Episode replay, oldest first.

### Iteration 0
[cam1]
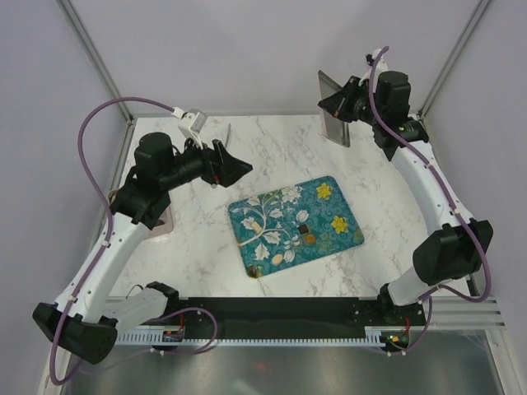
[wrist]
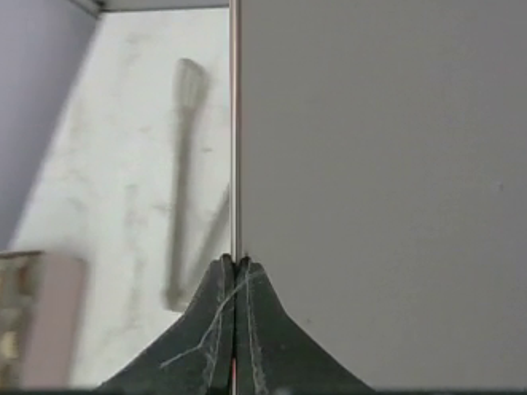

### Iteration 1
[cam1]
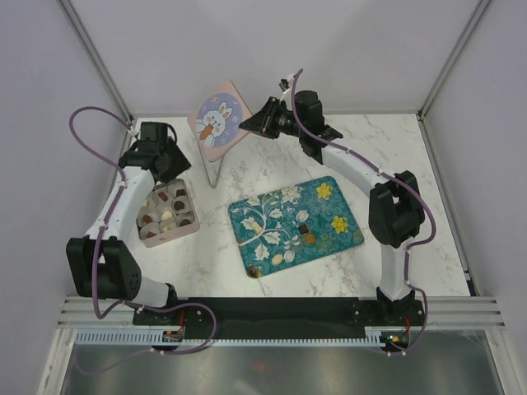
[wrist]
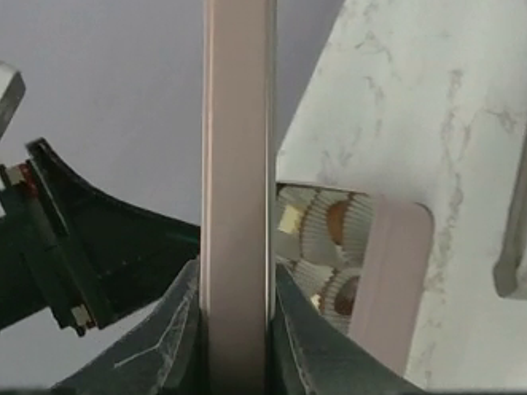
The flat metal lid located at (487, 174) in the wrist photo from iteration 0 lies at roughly 8 inches from the camera.
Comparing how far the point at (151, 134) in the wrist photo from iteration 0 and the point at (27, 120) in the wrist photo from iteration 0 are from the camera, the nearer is the point at (151, 134) in the wrist photo from iteration 0.
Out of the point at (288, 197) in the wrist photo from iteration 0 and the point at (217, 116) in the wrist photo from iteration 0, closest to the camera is the point at (288, 197) in the wrist photo from iteration 0.
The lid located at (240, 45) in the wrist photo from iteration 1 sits 4 inches from the camera.
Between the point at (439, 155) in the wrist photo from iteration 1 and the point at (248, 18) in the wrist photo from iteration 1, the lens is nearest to the point at (248, 18) in the wrist photo from iteration 1.
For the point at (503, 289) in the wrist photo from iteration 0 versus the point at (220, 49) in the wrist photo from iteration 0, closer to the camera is the point at (503, 289) in the wrist photo from iteration 0.
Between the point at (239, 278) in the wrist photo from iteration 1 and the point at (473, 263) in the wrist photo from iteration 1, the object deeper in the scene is the point at (473, 263) in the wrist photo from iteration 1.
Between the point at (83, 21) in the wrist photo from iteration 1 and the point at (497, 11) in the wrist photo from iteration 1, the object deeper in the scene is the point at (83, 21) in the wrist photo from iteration 1.
